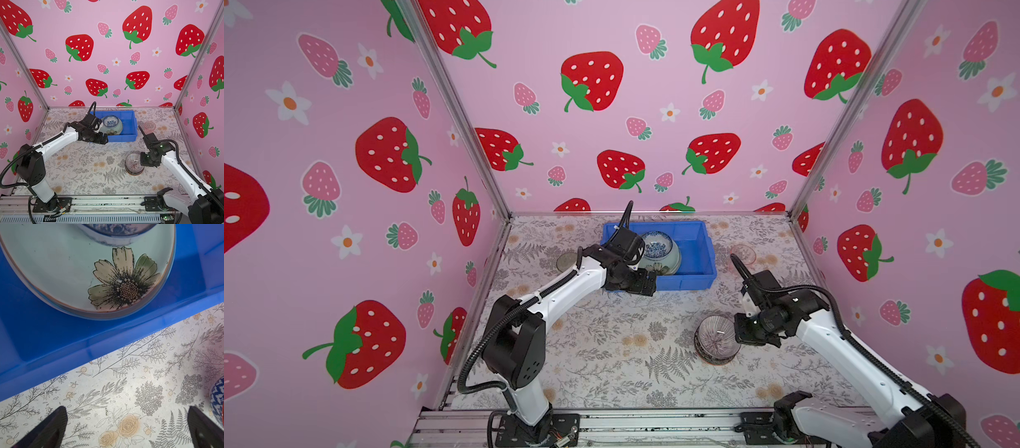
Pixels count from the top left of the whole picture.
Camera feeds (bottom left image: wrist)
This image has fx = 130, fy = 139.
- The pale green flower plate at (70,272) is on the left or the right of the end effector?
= left
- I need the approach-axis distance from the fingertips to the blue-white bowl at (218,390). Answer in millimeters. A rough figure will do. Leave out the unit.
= 107
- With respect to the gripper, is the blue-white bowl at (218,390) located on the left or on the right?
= right
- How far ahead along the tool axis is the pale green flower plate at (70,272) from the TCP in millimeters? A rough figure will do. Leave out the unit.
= 109
